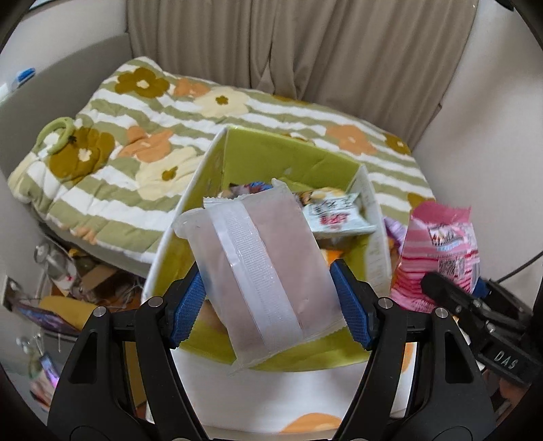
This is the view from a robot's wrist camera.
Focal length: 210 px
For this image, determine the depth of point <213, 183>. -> I'd estimate 33.5 cm.
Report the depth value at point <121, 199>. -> Maybe 55.5 cm.
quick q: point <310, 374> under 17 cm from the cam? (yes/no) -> No
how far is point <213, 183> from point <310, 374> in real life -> Around 35.1 cm.
